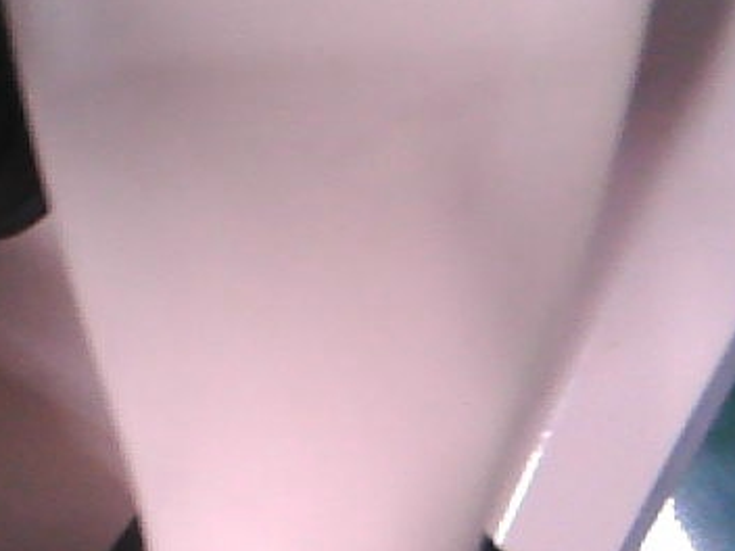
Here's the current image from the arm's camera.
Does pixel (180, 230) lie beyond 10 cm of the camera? nope
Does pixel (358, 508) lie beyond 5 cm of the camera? yep
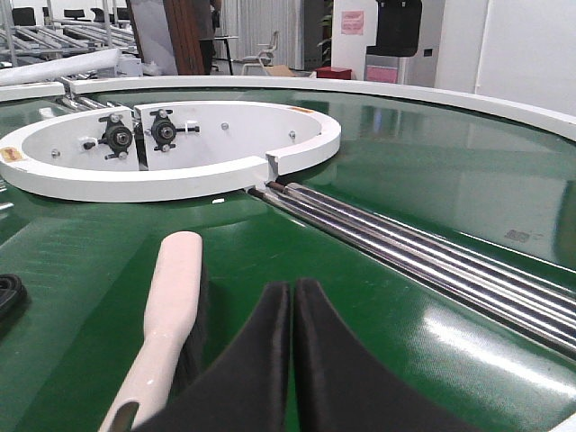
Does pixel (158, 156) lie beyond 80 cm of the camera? yep
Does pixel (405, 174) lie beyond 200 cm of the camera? nope
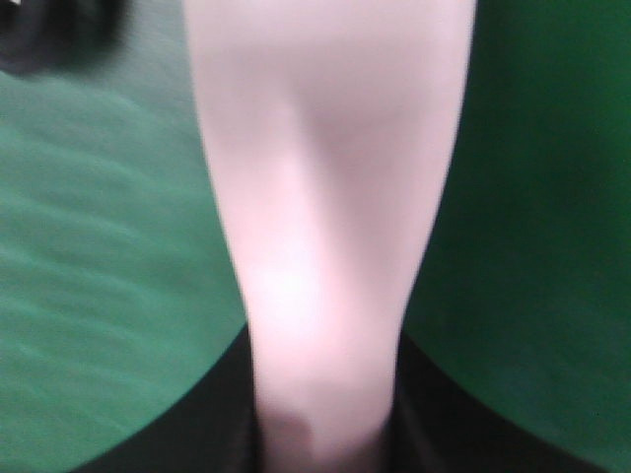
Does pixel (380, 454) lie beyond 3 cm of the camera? yep
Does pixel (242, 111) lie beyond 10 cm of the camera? nope
